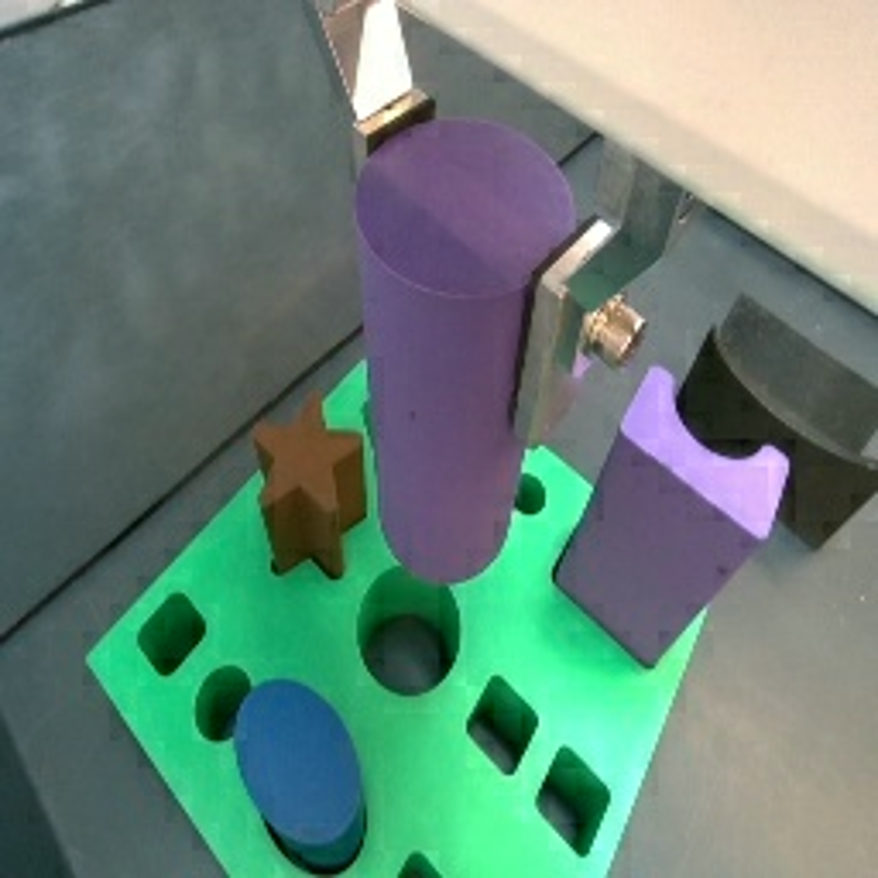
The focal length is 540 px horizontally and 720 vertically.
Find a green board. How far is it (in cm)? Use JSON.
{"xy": [571, 725], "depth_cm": 25.5}
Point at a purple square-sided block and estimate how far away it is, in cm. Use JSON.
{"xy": [670, 523], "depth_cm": 21.4}
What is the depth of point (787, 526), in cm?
37.3
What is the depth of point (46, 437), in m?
0.310
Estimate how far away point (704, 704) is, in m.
0.314
